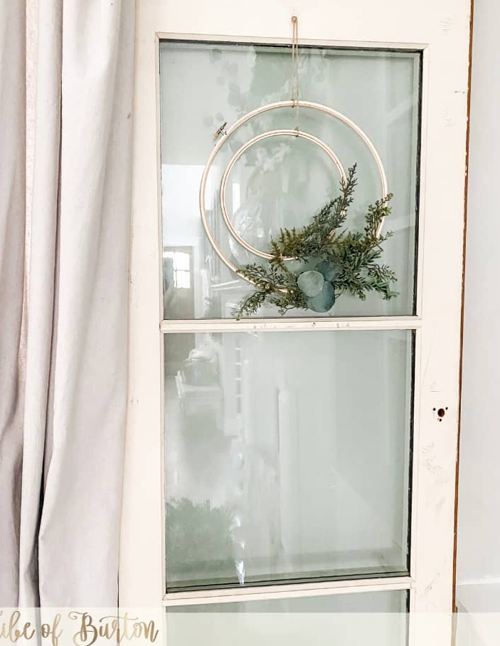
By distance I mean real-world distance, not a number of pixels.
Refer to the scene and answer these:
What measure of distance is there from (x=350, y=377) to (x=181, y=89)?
567 mm

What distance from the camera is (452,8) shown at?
3.17 ft

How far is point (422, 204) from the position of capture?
3.27 feet

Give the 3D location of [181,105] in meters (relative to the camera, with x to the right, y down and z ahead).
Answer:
(-0.11, -0.36, 0.94)

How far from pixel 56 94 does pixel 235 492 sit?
0.70m

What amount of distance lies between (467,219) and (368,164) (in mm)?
205

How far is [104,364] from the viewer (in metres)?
0.89

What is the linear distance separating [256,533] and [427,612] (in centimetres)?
34

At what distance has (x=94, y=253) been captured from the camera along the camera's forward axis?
858 mm

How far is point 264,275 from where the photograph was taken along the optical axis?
945mm

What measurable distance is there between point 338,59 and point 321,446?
2.19ft

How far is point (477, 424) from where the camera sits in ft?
3.43

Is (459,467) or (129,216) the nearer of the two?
(129,216)

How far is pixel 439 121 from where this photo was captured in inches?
38.7

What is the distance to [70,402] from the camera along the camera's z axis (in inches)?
33.6

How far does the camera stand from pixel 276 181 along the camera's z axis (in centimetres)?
97

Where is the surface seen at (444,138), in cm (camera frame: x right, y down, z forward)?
(33, -32, 99)

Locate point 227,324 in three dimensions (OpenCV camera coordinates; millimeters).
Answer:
(-37, 2, 955)

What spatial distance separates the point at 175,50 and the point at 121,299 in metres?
0.42

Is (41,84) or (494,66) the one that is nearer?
(41,84)

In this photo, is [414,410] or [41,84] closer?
[41,84]
